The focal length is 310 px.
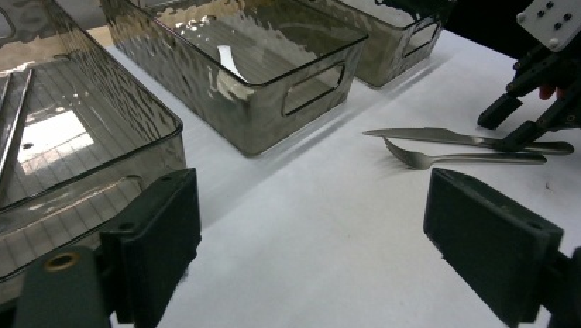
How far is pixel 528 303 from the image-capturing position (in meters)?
0.063

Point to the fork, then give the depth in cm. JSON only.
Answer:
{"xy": [449, 159], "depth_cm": 30.4}

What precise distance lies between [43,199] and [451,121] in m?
0.371

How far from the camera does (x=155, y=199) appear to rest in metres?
0.076

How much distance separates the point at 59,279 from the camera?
2.17 inches

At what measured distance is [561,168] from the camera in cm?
31.7

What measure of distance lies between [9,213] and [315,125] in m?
0.242

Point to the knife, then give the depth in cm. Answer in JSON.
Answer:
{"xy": [427, 135], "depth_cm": 32.4}

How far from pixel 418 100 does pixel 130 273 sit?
371 millimetres

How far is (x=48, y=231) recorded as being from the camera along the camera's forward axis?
20.2 centimetres

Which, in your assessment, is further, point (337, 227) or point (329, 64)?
point (329, 64)

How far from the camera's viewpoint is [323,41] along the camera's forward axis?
336 millimetres

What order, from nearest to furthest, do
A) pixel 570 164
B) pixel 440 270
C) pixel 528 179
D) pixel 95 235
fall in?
pixel 95 235 → pixel 440 270 → pixel 528 179 → pixel 570 164

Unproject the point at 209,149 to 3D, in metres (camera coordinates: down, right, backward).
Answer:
(-0.013, -0.073, -0.274)

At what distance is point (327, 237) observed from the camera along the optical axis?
23.0 centimetres

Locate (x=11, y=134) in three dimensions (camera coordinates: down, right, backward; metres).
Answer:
(-0.025, -0.234, -0.254)

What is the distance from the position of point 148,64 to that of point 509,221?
346 millimetres

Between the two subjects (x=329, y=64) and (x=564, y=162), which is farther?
(x=564, y=162)

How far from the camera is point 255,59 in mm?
383
